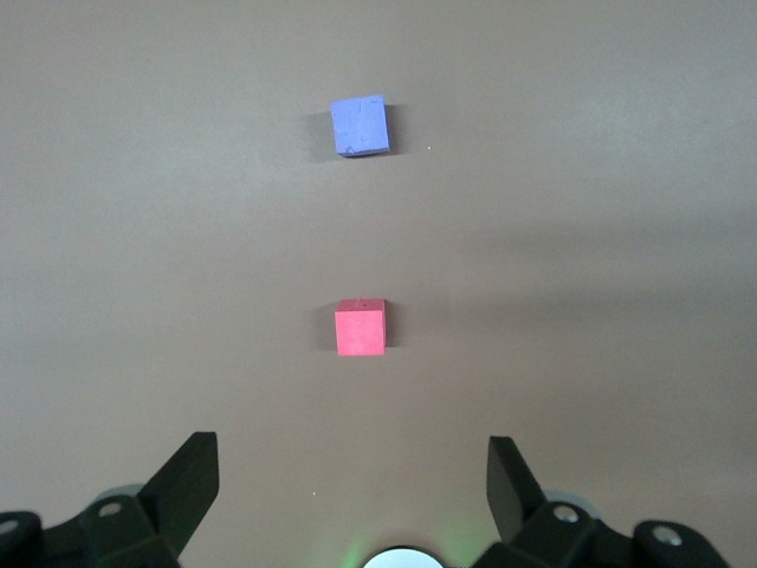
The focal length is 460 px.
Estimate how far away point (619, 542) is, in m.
0.102
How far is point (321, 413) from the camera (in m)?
0.669
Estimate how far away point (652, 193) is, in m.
0.586
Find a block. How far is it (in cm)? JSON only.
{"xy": [361, 135], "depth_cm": 52.8}
